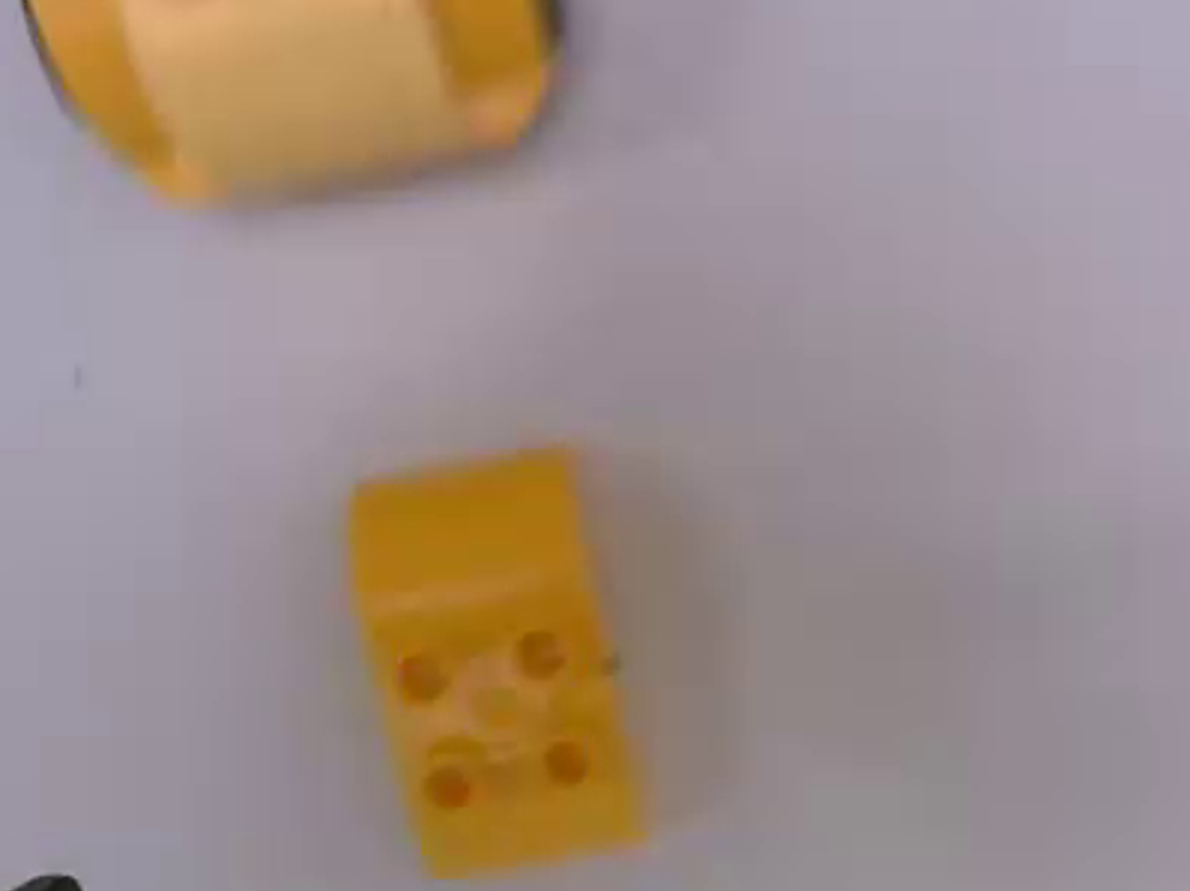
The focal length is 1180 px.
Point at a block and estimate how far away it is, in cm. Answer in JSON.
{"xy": [500, 659], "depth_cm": 15.2}
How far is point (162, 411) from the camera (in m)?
0.166
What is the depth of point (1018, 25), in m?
0.162
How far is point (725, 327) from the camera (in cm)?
16.9
